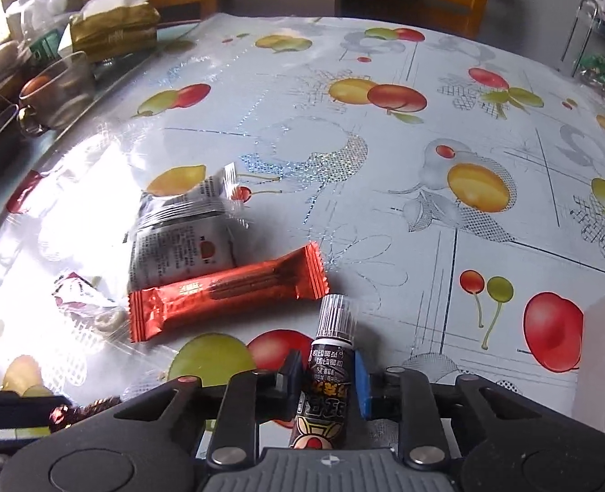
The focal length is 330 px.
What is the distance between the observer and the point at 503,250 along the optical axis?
200mm

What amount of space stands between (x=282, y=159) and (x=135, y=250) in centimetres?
13.3

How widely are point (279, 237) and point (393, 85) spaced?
23.1cm

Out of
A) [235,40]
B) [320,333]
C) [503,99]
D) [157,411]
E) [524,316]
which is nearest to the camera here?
[157,411]

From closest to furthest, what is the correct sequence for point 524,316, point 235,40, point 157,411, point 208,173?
point 157,411
point 524,316
point 208,173
point 235,40

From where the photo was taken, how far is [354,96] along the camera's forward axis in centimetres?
31.5

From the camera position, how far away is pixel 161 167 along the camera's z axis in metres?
0.274

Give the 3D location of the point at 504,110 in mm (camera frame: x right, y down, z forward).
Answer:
(218, -157, 303)

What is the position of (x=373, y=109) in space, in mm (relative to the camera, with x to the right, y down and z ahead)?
(66, -133, 300)

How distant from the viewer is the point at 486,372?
0.156 metres

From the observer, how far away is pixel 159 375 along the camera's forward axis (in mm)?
170

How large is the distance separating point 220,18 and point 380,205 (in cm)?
52.3

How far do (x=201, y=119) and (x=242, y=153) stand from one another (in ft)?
0.268

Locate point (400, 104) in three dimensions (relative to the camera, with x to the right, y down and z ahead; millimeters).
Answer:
(94, -142, 304)

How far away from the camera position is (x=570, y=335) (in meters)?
0.159

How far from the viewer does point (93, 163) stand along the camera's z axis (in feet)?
0.958

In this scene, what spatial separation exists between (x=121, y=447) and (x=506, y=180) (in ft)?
0.961

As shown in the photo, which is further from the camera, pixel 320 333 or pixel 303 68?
pixel 303 68

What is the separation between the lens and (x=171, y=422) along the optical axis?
0.062 m

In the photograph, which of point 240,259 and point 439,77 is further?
point 439,77

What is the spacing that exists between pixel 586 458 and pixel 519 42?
4.794 feet

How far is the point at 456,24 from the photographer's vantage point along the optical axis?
0.930 m

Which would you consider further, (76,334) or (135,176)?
(135,176)
